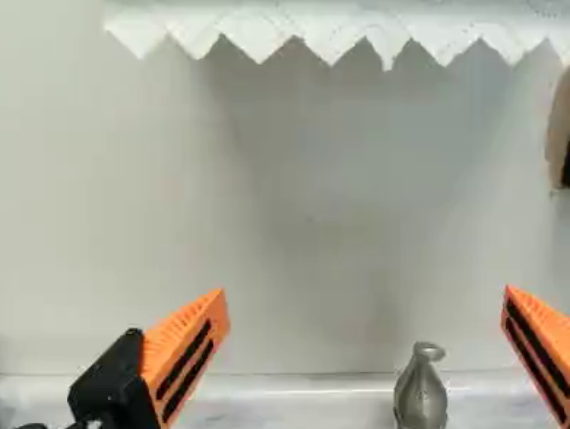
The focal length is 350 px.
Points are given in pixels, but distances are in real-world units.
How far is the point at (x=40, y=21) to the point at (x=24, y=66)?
1.7 in

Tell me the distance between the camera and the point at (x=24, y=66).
13.7 in

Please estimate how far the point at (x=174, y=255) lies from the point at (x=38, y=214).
5.3 in

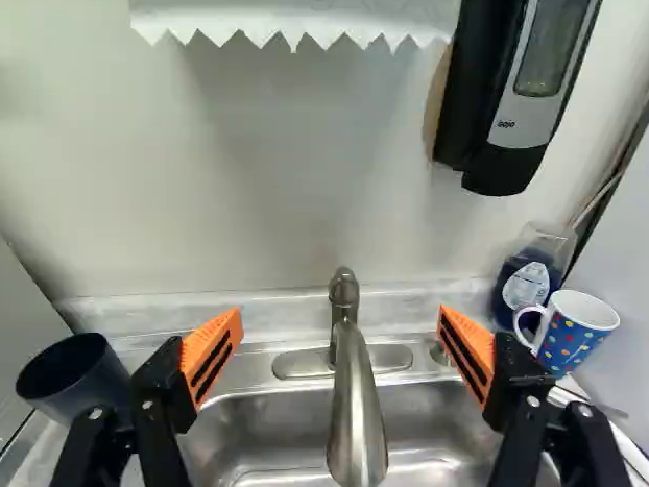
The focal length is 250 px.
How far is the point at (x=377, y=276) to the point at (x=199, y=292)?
13.8 in

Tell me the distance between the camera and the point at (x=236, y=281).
19.3 in

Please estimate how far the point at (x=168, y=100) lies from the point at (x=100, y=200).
7.8 in

